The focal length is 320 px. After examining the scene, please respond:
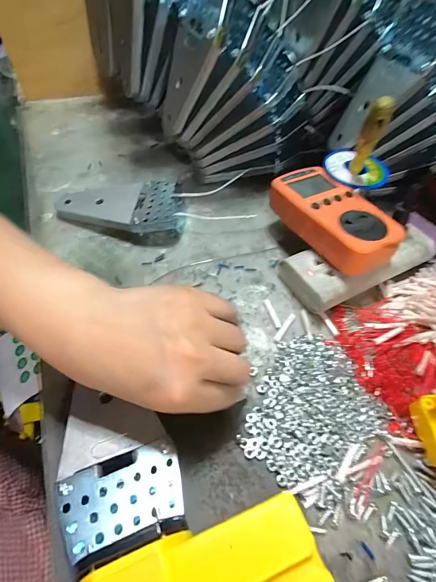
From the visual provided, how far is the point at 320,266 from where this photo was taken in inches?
11.76

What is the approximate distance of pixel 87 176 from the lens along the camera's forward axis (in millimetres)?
399

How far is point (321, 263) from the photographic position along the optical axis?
0.301m

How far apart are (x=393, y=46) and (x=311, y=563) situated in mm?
431

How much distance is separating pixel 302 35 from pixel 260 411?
1.189ft

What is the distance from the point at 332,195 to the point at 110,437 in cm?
27.7

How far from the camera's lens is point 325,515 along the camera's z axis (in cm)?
20.5

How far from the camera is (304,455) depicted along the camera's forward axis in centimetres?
22.6

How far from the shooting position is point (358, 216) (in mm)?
290

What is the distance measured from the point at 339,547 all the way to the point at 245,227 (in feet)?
0.941

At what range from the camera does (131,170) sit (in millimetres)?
413

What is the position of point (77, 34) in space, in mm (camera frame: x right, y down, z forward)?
(-198, -362, 455)

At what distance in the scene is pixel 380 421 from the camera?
0.243 m

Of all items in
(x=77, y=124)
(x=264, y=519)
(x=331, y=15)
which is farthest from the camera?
(x=77, y=124)

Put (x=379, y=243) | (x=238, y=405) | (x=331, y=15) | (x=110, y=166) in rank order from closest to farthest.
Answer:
(x=238, y=405) → (x=379, y=243) → (x=331, y=15) → (x=110, y=166)

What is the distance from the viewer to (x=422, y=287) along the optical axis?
0.310 m

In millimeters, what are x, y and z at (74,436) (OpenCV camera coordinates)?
(-93, 94, 208)

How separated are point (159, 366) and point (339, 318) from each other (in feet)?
0.621

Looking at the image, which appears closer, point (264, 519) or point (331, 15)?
point (264, 519)

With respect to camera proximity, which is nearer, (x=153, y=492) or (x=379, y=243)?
(x=153, y=492)

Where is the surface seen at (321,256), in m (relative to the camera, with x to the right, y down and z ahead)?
(0.097, -0.032, 0.302)

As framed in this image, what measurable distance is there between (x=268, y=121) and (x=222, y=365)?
281 mm

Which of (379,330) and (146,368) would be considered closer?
(146,368)
